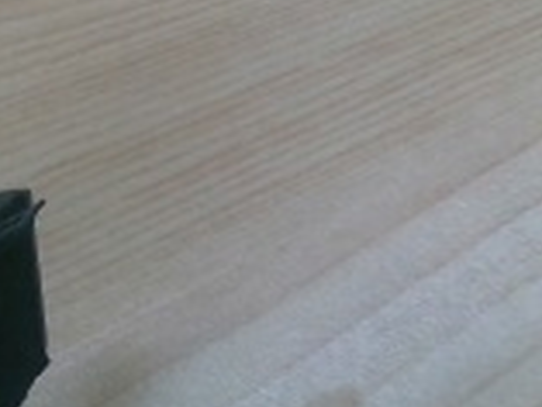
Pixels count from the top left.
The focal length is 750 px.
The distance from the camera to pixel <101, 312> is 0.128 meters.
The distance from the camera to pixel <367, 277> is 0.131 meters.
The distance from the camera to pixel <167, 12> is 0.159 meters.
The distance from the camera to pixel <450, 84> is 0.151 meters.
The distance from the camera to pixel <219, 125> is 0.146 meters.
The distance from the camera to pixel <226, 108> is 0.148 meters.
